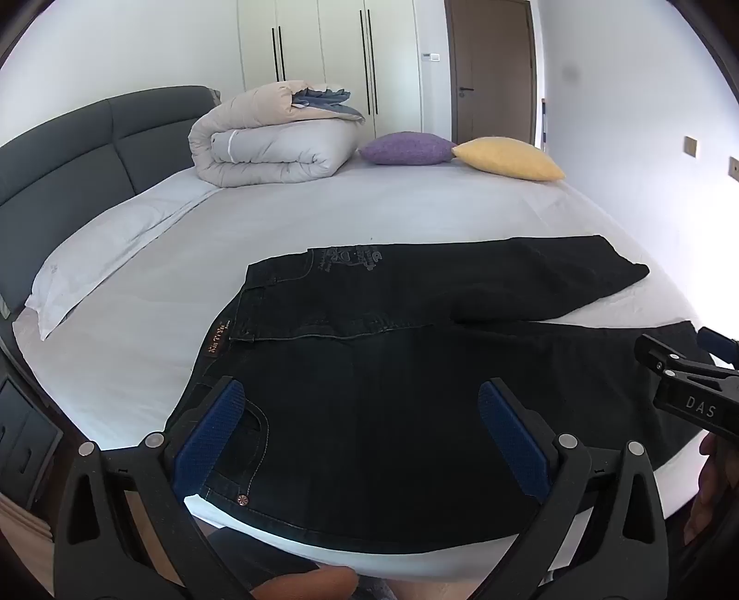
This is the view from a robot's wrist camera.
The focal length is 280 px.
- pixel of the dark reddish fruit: Not found.
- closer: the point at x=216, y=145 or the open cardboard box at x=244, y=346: Not visible.
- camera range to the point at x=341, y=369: 39.3cm.
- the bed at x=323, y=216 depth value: 82.7cm.
